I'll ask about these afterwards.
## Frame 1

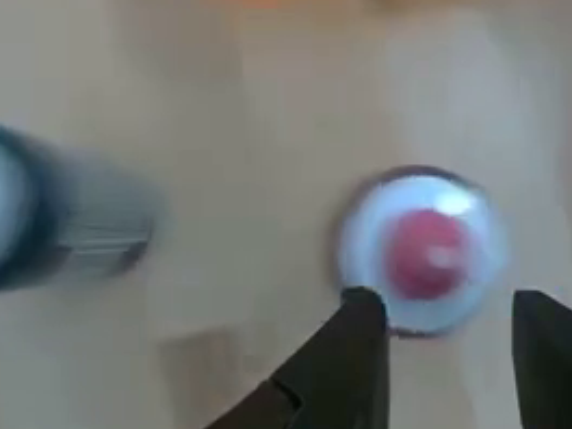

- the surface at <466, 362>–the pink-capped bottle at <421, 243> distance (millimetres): 41
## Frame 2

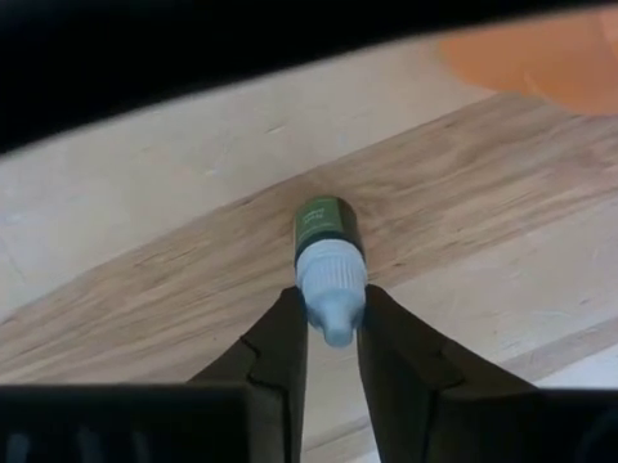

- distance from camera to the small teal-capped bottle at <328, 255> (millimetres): 104
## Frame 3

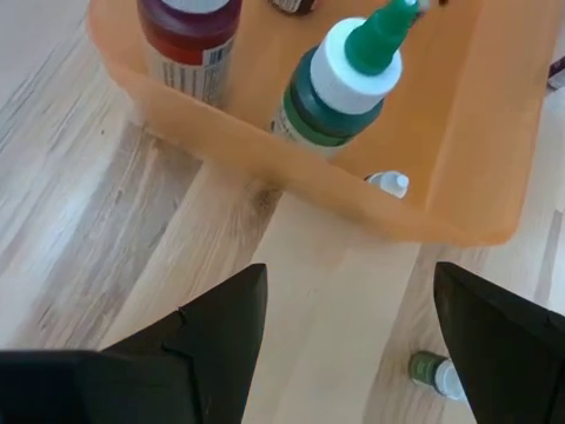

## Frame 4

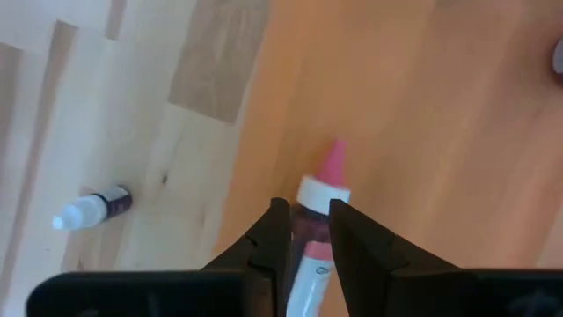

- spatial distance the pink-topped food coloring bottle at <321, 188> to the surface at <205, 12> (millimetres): 128
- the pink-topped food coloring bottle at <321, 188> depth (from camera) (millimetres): 147
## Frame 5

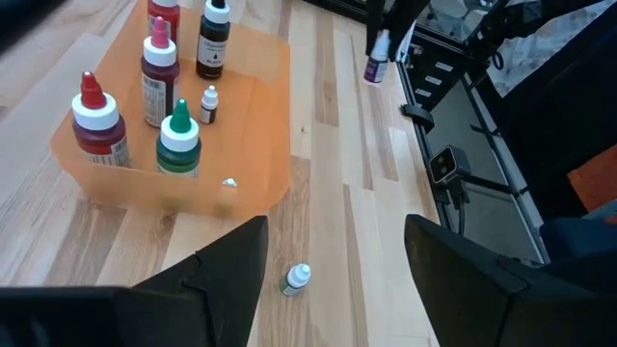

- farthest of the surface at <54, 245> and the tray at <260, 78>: tray at <260, 78>
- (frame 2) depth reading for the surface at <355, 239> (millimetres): 114
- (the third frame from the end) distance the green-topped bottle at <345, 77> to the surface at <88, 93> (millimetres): 138
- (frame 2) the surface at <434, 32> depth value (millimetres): 123
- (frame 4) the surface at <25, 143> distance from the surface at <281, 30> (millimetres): 191
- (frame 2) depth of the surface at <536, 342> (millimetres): 152
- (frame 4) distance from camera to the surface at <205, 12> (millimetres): 174
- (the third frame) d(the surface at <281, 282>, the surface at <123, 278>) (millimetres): 75
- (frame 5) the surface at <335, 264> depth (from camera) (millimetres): 328
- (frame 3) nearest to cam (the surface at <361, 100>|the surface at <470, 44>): surface at <361, 100>
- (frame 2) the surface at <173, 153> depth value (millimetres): 126
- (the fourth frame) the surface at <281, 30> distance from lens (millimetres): 171
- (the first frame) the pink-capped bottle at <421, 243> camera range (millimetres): 203
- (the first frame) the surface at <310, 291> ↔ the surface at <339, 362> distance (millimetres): 137
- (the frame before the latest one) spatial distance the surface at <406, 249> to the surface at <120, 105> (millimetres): 190
